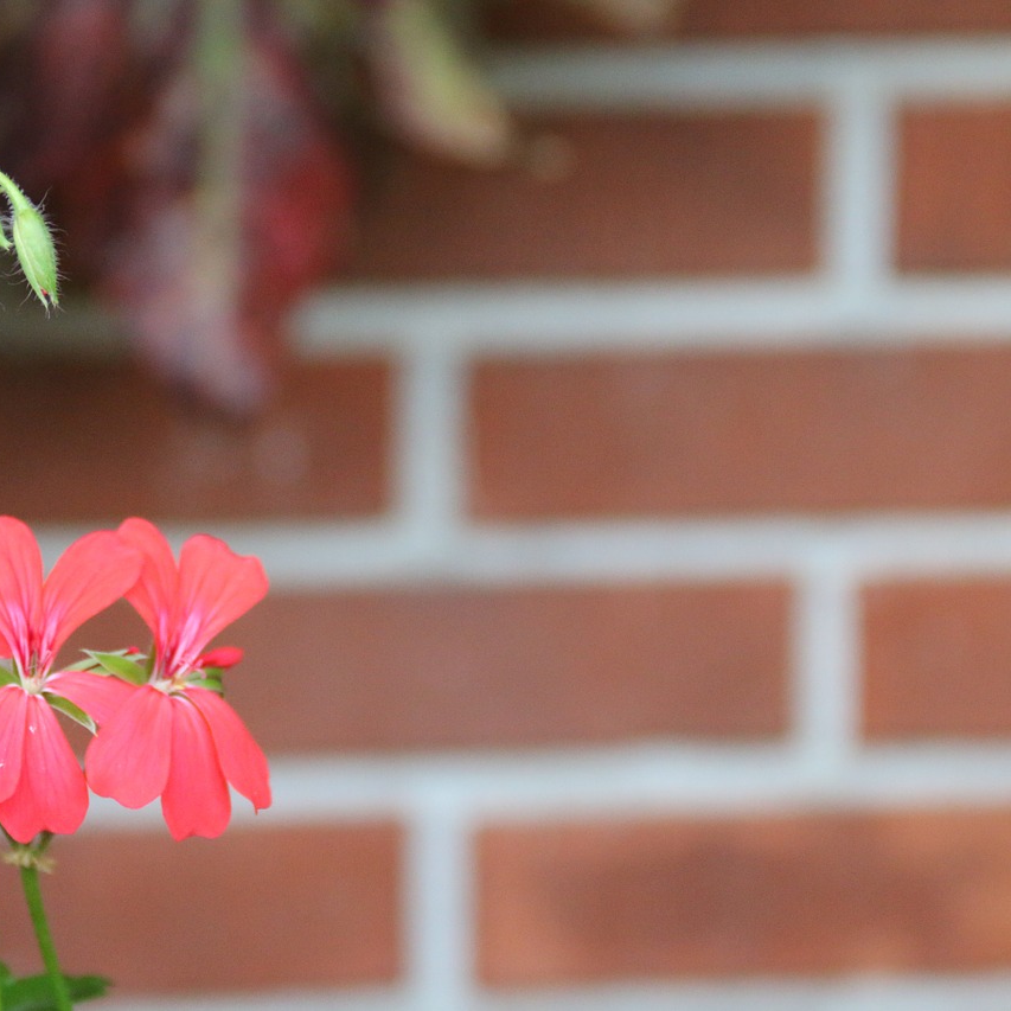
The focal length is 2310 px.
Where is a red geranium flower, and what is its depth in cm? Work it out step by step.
Location: (178, 696)
Edges: (176, 838), (191, 538)
Size in pixels = √((191 - 176)² + (838 - 538)²) = 300 px
Actual size ≈ 4.2 cm
Distance = focal length × actual size / size in pixels = 2310 × 4.2 / 300 = 32.3 cm
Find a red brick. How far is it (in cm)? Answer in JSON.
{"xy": [1, 447], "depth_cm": 67.7}
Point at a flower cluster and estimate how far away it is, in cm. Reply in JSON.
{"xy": [30, 685], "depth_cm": 32.3}
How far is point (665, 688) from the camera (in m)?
0.709
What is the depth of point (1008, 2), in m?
0.672
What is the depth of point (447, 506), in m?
0.690
